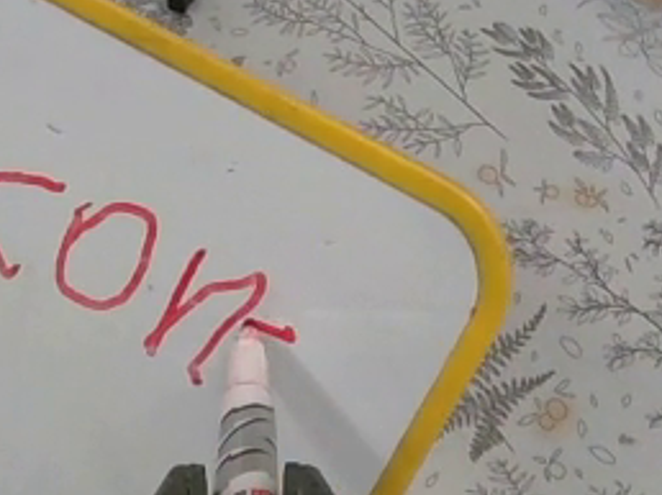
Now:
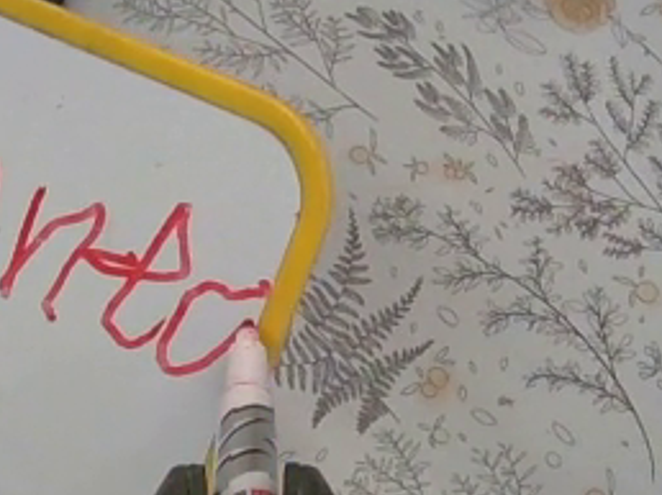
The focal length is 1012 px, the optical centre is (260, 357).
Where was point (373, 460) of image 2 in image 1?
[484, 490]
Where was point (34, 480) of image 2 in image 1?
out of view
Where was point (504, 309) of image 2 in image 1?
[630, 344]
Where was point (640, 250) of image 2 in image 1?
out of view
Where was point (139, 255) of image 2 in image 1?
moved
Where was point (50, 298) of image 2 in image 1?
moved
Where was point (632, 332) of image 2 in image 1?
out of view
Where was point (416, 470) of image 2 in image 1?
out of view
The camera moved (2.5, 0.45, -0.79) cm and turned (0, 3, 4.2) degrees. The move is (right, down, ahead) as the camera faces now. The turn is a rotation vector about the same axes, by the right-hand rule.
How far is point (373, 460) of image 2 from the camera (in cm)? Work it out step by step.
Match in image 1: (484, 490)
Lens distortion: small
Without the rotation = (484, 490) rotated by (0, -3, -4.2) degrees = (438, 474)
Disparity in x = 438 − 373 = 65 px
Pixels from centre = 438 − 260 = 178 px
Depth = (focal length × move right − pixels from centre × move ahead) ÷ disparity = (1012 × 2.5 − 178 × (-0.79)) ÷ 65 = (2530 − (-140.62)) ÷ 65 = 2670.62 ÷ 65 = 41.1 cm
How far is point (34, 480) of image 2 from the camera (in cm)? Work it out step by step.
Match in image 1: out of view, so can't triangulate
Depth by eye ≈ 23.8 cm
